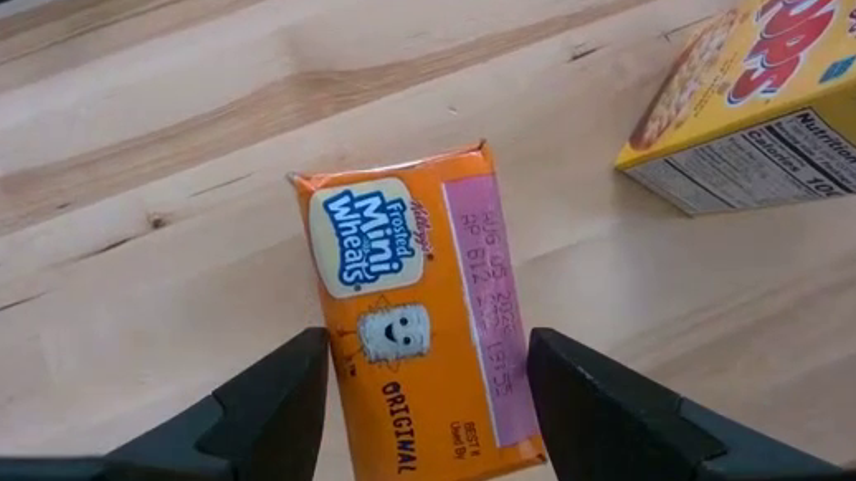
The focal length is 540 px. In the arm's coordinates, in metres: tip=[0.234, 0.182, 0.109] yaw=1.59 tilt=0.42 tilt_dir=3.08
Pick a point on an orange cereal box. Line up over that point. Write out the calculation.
Orange cereal box: pixel (404, 220)
Where the gripper would land: (436, 354)
Gap right in the image: about -0.006 m
Gap up in the image: about 0.027 m
Image right, in the arm's axes = (cos(yaw), sin(yaw)) = (cos(1.59), sin(1.59)) = (-0.019, 1.000)
Image up, in the arm's axes = (-sin(yaw), cos(yaw)) = (-1.000, -0.019)
Move = gap right * image right + gap up * image up = -0.006 * (-0.019, 1.000) + 0.027 * (-1.000, -0.019) = (-0.027, -0.007) m
New position = tip + move = (0.234, 0.182) + (-0.027, -0.007) = (0.207, 0.175) m
Length of the move = sqrt((-0.027)^2 + (-0.007)^2) = 0.028 m
Lined up before moving (within 0.02 m)? 0.028 >= 0.02, so no
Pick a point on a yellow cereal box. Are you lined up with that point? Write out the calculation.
Yellow cereal box: pixel (774, 126)
Where the gripper would land: (436, 354)
Gap right in the image: about 0.103 m
Gap up in the image: about 0.060 m
Image right, in the arm's axes = (cos(yaw), sin(yaw)) = (cos(1.59), sin(1.59)) = (-0.019, 1.000)
Image up, in the arm's axes = (-sin(yaw), cos(yaw)) = (-1.000, -0.019)
Move = gap right * image right + gap up * image up = 0.103 * (-0.019, 1.000) + 0.060 * (-1.000, -0.019) = (-0.062, 0.102) m
New position = tip + move = (0.234, 0.182) + (-0.062, 0.102) = (0.172, 0.284) m
Length of the move = sqrt((-0.062)^2 + 0.102^2) = 0.119 m
Lined up (within 0.02 m)? 0.119 >= 0.02, so no
